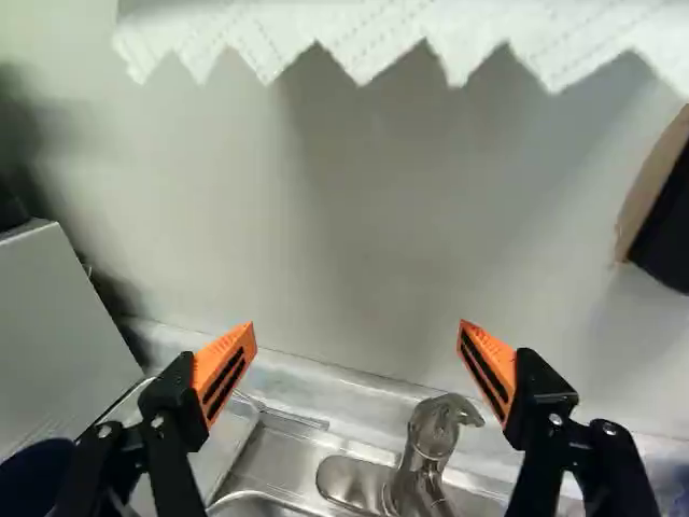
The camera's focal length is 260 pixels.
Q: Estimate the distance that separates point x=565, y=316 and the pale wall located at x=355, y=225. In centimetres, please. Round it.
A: ~25 cm.
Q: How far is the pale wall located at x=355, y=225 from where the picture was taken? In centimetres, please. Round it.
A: ~29 cm.
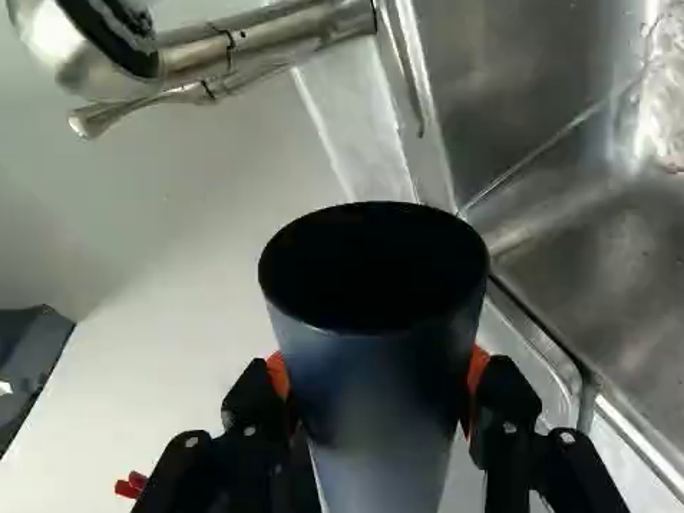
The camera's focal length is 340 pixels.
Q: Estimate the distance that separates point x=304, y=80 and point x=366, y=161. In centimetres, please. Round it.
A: ~12 cm.
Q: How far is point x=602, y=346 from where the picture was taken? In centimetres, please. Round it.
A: ~25 cm.
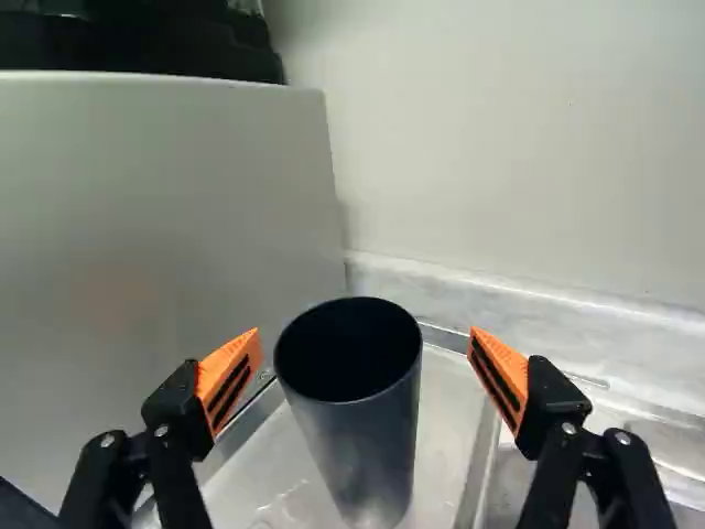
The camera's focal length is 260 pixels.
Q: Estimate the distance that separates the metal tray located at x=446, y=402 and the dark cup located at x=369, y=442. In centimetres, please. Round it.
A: ~19 cm.
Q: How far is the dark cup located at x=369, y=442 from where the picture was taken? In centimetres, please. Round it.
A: ~14 cm.
